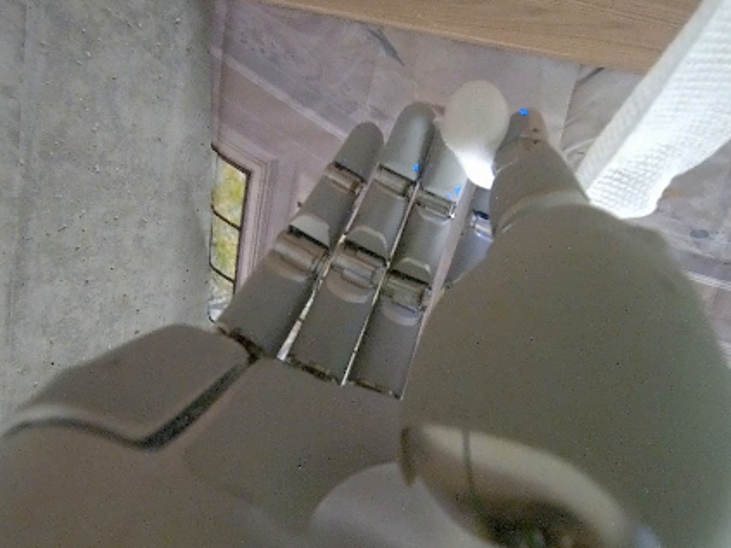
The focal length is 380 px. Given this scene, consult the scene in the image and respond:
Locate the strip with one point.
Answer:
[714,80]

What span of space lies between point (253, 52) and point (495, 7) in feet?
1.063

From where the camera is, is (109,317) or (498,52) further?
(109,317)

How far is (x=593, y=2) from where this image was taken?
0.361 meters

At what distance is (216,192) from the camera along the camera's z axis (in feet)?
1.962

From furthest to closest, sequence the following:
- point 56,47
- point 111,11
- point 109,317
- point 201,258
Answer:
point 201,258 → point 109,317 → point 111,11 → point 56,47

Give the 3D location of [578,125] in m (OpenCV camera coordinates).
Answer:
(0.267, -0.170, 0.472)

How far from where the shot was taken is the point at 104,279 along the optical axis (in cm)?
58.8

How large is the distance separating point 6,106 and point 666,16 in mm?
655

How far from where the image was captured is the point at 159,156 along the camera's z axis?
0.642m

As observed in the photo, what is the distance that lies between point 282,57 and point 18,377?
0.500 meters

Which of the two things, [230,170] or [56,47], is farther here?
[230,170]

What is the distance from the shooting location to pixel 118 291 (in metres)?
0.617

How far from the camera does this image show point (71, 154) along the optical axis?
1.671 feet

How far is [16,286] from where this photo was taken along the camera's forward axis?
0.475 meters

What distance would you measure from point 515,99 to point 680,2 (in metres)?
0.177

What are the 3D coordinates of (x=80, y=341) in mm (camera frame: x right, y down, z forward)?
(-401, 91, 572)

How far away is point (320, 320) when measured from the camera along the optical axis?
0.338ft
